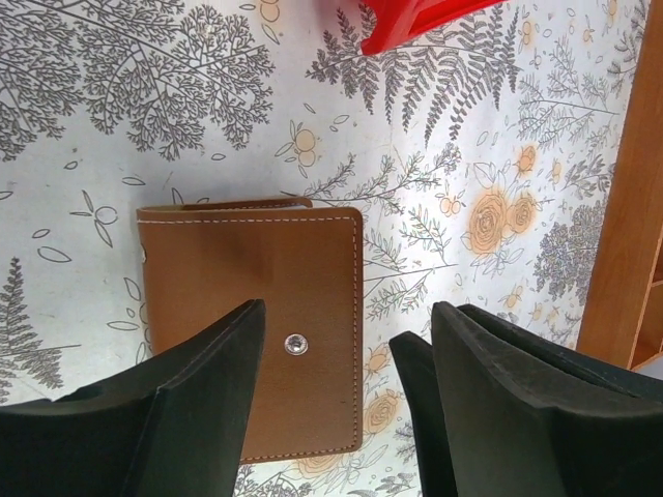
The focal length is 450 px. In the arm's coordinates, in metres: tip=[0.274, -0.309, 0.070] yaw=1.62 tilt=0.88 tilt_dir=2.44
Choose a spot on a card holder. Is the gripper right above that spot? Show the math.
Card holder: at (232, 253)
Going straight down, the gripper lands at: (325, 298)
Error right in the picture: about -0.025 m
Error up in the picture: about 0.017 m
Picture right, in the arm's axes = (cos(yaw), sin(yaw)) = (cos(1.62), sin(1.62)) = (-0.049, 0.999)
Picture up, in the arm's axes = (-sin(yaw), cos(yaw)) = (-0.999, -0.049)
Move = error right * picture right + error up * picture up = -0.025 * (-0.049, 0.999) + 0.017 * (-0.999, -0.049) = (-0.016, -0.026) m
New position = tip + move = (0.274, -0.309) + (-0.016, -0.026) = (0.258, -0.335) m
Distance to move = sqrt((-0.016)^2 + (-0.026)^2) = 0.031 m
Lined up (within 0.02 m)? 0.031 >= 0.02, so no
